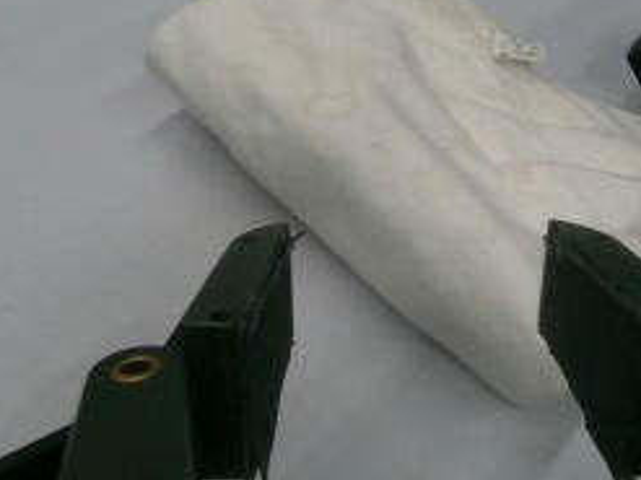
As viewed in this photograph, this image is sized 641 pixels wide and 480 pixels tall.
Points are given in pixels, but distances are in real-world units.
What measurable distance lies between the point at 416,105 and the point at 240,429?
135 mm

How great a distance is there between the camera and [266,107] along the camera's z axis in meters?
0.170

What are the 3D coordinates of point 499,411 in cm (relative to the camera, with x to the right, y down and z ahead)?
(5.0, 4.7, 15.3)

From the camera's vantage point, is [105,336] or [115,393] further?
[105,336]

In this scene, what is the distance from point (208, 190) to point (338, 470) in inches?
4.15

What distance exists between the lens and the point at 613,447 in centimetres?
7.4

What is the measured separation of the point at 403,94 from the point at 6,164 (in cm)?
14.3

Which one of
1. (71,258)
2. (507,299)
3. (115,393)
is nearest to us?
(115,393)

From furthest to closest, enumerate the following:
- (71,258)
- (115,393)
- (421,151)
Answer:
(71,258), (421,151), (115,393)

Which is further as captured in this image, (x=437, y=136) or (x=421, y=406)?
(x=437, y=136)

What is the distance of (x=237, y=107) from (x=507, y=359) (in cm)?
10.8

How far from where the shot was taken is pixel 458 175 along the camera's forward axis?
16.1cm

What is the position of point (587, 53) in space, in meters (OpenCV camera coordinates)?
(0.128, -0.089, 0.259)

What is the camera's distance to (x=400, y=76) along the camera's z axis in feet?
0.614

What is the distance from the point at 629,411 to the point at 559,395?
0.283ft

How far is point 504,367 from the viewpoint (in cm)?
14.7

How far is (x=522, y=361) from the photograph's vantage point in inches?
5.61

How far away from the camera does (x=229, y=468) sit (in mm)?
76

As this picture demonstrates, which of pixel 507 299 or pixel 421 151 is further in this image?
pixel 421 151

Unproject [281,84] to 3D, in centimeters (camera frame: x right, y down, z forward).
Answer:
(-1.1, -4.7, 17.1)

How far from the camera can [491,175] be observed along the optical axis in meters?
0.176

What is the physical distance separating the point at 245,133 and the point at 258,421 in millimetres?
115

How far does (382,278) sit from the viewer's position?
6.48 inches
